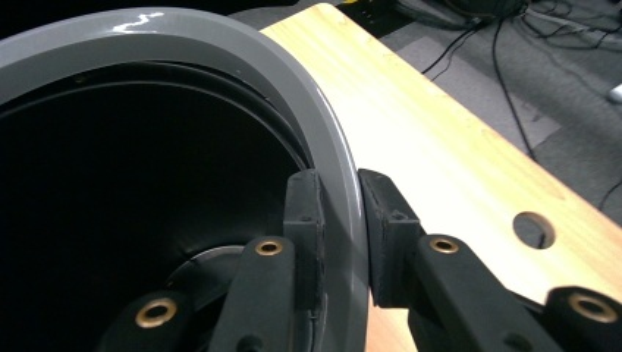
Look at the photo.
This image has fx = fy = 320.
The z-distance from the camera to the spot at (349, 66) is 55 centimetres.
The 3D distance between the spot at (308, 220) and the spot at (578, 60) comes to 189 centimetres.
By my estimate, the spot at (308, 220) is 8 centimetres from the camera.
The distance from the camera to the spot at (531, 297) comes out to 36 centimetres.
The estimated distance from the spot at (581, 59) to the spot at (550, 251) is 154 centimetres.
